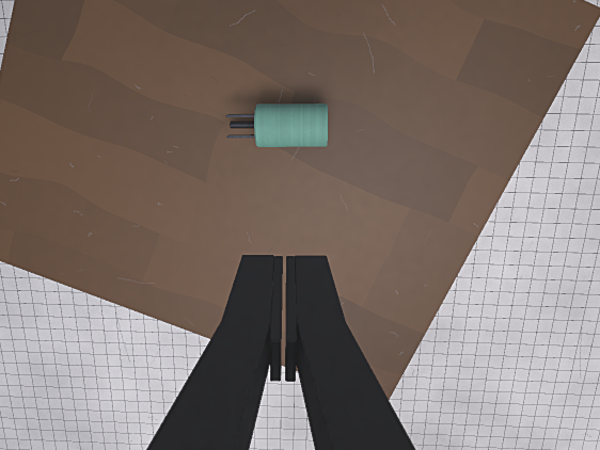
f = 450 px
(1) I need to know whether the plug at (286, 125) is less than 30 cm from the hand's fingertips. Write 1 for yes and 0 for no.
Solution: 1
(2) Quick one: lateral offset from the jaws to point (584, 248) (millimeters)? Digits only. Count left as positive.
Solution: -211
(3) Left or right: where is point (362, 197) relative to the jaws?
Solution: right
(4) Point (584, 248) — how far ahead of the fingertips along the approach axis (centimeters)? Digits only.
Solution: 17.4
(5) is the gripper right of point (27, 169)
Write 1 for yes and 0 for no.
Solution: 1
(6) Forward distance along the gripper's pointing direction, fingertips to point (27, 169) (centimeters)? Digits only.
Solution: 20.1
